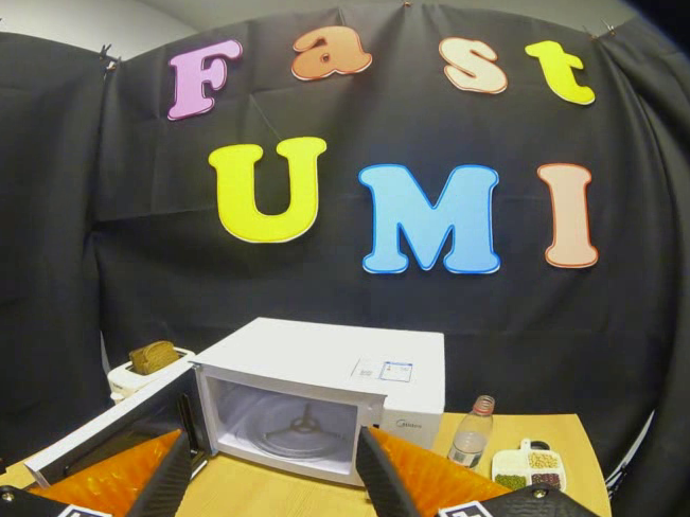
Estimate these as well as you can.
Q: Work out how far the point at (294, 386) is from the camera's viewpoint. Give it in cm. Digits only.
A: 46.5
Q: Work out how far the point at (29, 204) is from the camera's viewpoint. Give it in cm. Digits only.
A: 78.6
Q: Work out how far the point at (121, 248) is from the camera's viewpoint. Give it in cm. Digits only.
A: 91.3
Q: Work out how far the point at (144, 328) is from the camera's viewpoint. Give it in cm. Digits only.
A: 91.2
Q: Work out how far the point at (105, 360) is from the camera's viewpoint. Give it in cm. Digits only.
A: 88.4
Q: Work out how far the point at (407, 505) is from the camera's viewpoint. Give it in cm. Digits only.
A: 7.9
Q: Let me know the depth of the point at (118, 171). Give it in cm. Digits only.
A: 91.3
